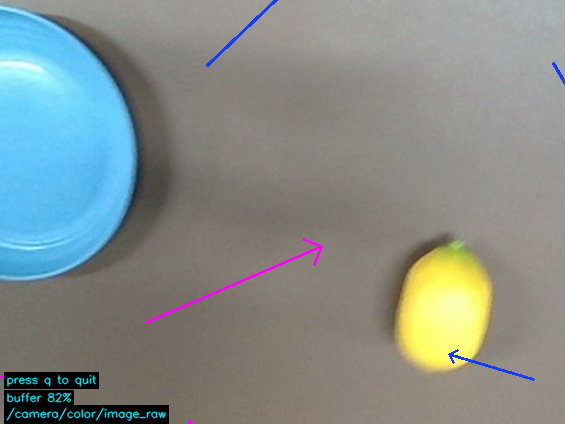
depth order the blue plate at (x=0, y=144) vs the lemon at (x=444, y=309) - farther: The blue plate
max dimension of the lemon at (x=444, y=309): 9.0 centimeters
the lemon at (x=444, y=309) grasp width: 6.0 centimeters
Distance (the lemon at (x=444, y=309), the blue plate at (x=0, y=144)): 34.5 centimeters
